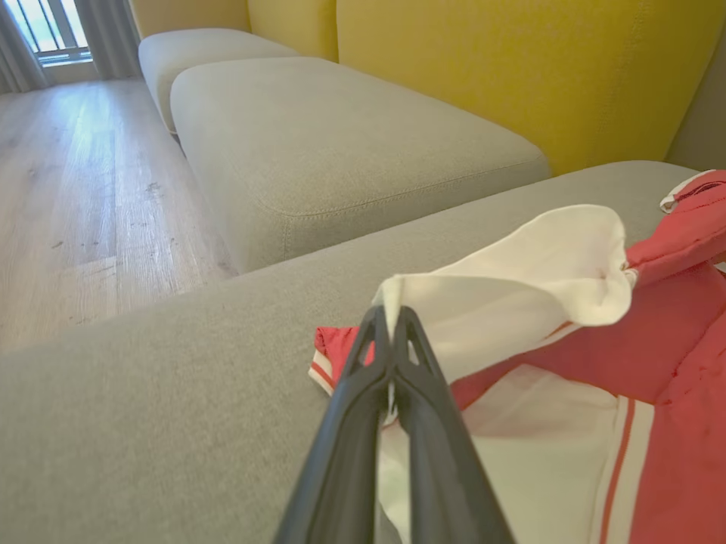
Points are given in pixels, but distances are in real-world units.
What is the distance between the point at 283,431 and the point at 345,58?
1447mm

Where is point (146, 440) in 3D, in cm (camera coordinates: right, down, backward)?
(-11.9, 9.3, -20.4)

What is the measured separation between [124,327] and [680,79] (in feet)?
3.06

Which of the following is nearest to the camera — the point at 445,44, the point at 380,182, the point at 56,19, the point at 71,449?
the point at 71,449

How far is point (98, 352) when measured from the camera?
26.3 centimetres

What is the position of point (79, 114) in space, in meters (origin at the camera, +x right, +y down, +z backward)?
(-1.532, -0.853, -2.077)

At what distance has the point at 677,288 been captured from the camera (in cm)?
26.3

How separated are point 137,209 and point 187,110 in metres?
0.44

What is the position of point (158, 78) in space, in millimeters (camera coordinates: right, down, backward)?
(-756, -716, -1425)

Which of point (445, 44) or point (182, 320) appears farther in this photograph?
point (445, 44)

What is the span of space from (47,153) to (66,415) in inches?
75.91

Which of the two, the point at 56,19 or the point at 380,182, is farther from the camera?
the point at 56,19

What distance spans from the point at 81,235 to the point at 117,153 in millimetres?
670

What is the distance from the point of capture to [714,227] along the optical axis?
25.9 centimetres

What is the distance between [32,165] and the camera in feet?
5.02

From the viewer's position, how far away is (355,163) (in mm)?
562

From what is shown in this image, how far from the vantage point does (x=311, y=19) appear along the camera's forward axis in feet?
4.86

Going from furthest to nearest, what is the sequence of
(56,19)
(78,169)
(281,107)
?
(56,19) > (78,169) > (281,107)

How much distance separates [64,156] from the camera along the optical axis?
5.230 feet

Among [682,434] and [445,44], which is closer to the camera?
[682,434]

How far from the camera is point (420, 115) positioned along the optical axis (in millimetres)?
747

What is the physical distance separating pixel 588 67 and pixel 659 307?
55.1 centimetres

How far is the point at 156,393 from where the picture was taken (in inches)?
9.05
